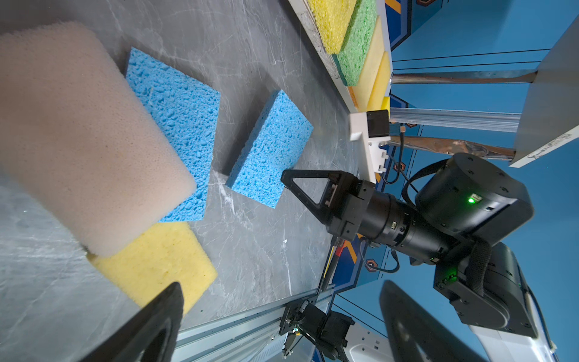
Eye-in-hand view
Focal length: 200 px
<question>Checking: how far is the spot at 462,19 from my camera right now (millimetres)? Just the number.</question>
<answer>506</answer>
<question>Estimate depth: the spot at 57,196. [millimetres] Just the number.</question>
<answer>108</answer>
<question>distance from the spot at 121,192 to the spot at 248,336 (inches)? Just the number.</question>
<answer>14.8</answer>
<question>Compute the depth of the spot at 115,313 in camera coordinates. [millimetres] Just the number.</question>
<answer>186</answer>
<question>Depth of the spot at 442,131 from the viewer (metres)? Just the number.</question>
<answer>0.813</answer>
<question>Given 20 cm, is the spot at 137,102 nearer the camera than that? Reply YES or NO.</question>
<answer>YES</answer>
